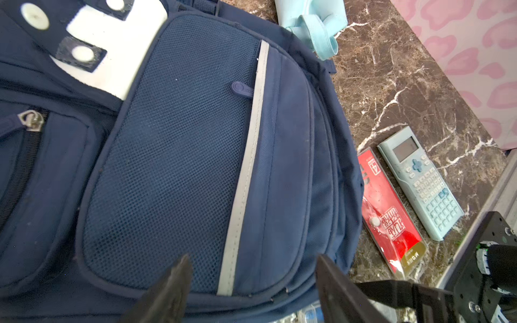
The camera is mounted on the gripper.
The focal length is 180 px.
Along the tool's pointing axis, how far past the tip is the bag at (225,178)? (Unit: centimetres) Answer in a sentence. The along-axis distance from the fingertips to the bag at (225,178) works out to 5.7 centimetres.
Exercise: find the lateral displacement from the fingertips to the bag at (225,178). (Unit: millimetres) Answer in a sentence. With respect to the gripper tips, the lateral displacement of the bag at (225,178) is 19 millimetres to the left.
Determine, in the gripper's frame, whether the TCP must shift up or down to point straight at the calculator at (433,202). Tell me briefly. It's down.
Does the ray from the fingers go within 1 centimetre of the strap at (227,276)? no
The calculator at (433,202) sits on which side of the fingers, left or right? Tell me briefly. Measured against the claw, the calculator at (433,202) lies right.
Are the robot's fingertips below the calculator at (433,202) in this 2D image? Yes.
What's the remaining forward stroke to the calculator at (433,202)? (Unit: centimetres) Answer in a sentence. Measured along the approach axis, the fingertips are short of the calculator at (433,202) by 16.7 centimetres.
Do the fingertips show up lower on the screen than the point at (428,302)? No.
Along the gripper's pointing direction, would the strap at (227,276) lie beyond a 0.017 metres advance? no
